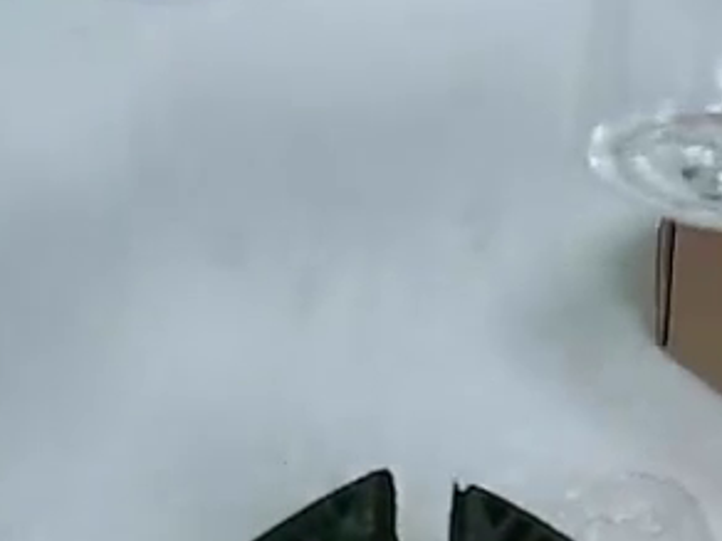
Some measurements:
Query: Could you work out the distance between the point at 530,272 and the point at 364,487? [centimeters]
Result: Roughly 17.0 centimeters.
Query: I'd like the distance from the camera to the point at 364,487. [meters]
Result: Estimated at 0.134 meters.
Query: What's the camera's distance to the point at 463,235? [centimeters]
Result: I'd say 31.0 centimeters.
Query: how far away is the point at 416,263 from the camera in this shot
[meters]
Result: Maybe 0.303 meters.
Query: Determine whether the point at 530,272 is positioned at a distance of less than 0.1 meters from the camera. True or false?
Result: false
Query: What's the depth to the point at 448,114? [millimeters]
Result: Looks like 351 millimeters.
